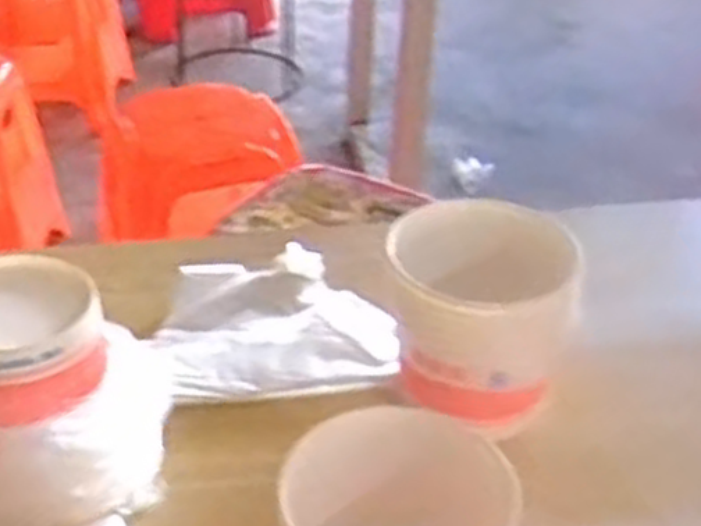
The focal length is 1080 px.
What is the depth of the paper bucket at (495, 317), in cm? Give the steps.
Endpoints: (495, 199), (495, 437)
Real size ≈ 15.1 cm
Size in pixels = 437 − 199 = 238 px
Distance from the camera = focal length × real size / size in pixels = 1080 × 15.1 / 238 = 68.5 cm
